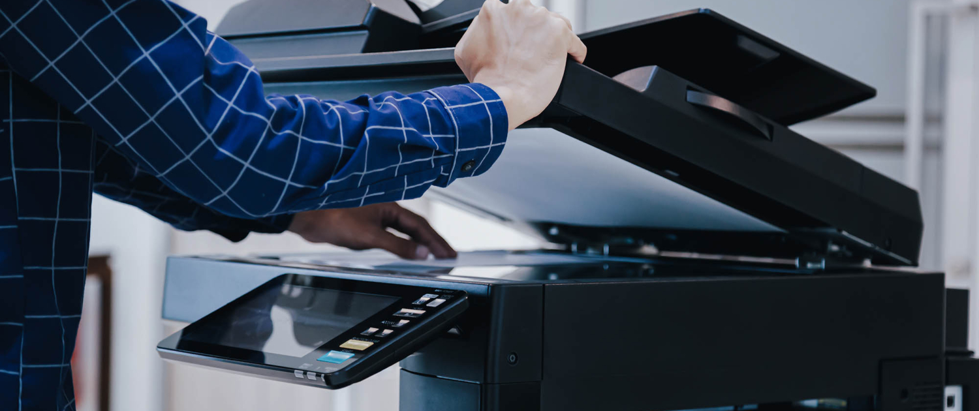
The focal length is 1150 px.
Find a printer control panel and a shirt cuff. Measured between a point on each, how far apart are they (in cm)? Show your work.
Printer control panel: pixel (318, 330), depth ≈ 101.5 cm
Shirt cuff: pixel (473, 129), depth ≈ 99.0 cm
Gap across the image ≈ 22.2 cm
Depth gap = 101.5 − 99.0 = 2.5 cm
Total distance = √(gap across the image² + depth gap²) = √(22.2² + 2.5²) = 22.3 cm
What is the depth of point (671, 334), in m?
1.057
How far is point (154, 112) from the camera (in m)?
0.877
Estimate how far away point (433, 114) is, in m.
0.977
